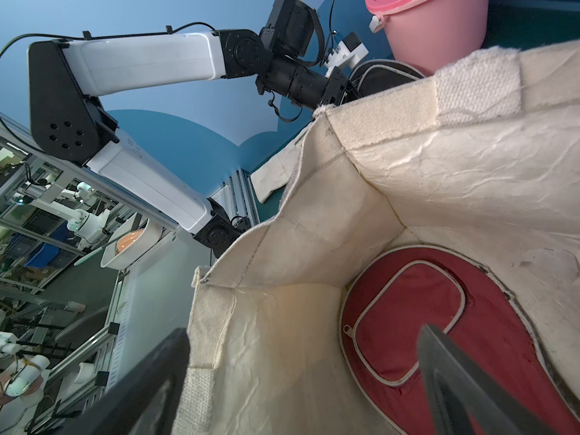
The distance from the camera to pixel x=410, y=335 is 30.3 cm.
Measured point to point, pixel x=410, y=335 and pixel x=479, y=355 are 6.7 cm apart.
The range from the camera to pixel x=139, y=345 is 65.9 cm.
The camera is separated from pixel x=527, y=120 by 13.4 cm.
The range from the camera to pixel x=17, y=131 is 61.2 cm.
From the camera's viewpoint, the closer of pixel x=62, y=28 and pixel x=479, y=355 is pixel x=479, y=355.
